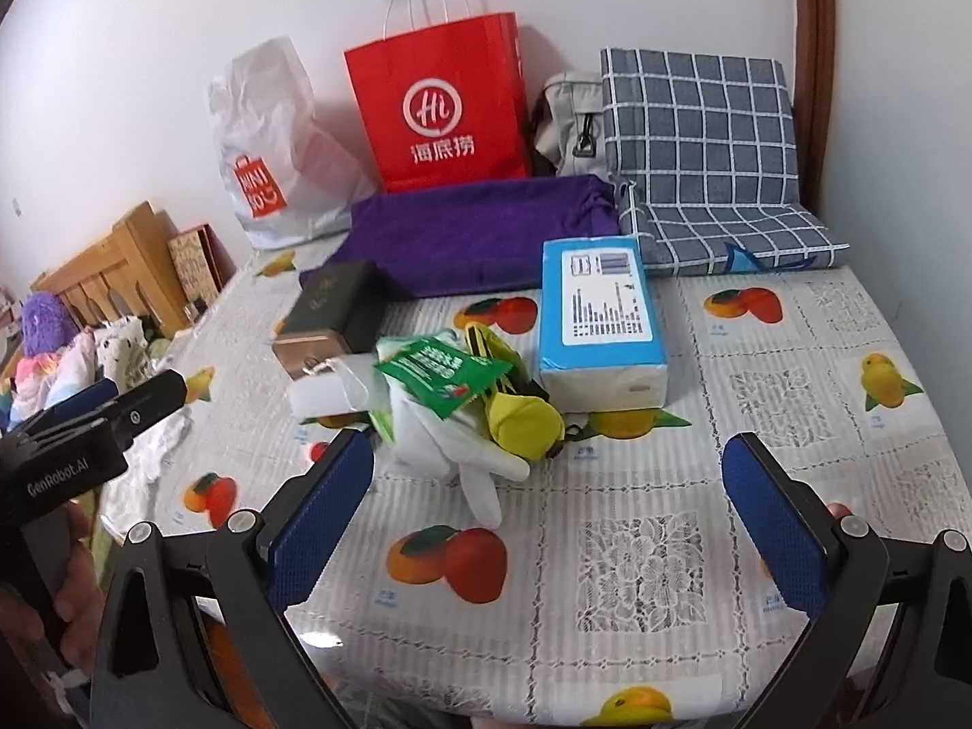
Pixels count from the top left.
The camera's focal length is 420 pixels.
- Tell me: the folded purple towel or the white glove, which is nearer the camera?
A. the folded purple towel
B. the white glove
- B.
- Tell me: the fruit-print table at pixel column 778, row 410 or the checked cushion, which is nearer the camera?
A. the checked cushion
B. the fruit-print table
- B.
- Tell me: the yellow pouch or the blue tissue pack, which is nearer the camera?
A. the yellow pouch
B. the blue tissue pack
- A.
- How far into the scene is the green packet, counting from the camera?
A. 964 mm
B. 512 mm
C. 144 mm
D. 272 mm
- D.
